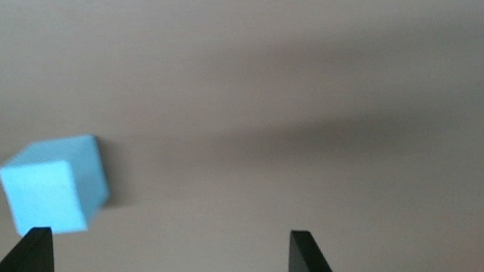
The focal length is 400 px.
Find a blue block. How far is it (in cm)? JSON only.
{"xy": [54, 183], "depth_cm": 31.5}
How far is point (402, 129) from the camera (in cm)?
34.0
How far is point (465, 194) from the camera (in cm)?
34.9
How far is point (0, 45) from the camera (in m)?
0.35
